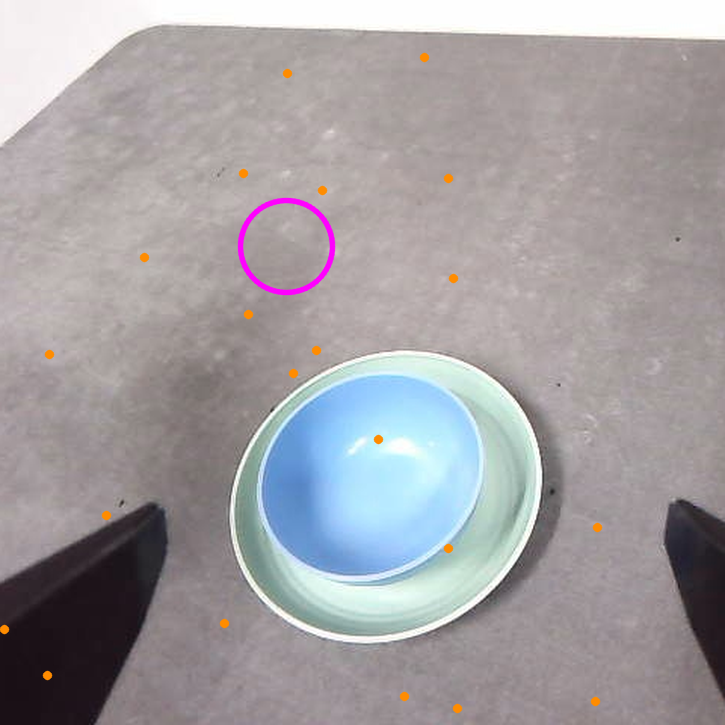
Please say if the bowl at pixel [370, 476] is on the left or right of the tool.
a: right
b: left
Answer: b
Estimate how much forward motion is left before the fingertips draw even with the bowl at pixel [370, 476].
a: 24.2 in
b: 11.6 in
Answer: b
